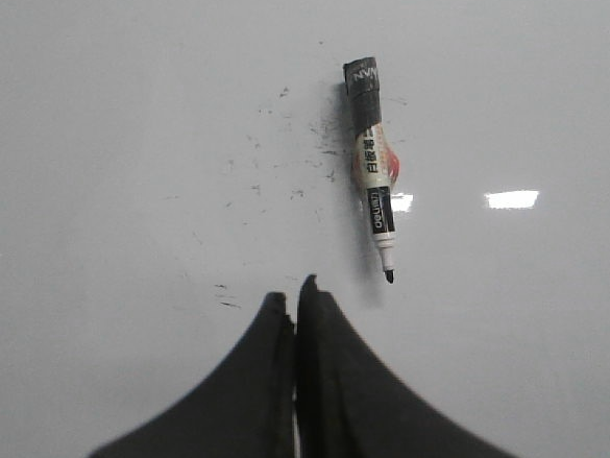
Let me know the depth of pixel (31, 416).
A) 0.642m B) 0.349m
B) 0.349m
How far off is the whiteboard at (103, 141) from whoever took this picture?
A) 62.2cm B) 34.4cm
B) 34.4cm
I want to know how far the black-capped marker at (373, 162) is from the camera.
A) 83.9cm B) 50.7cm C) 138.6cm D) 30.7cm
D) 30.7cm
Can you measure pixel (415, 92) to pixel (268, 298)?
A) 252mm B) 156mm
A) 252mm
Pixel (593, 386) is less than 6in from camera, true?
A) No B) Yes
A) No
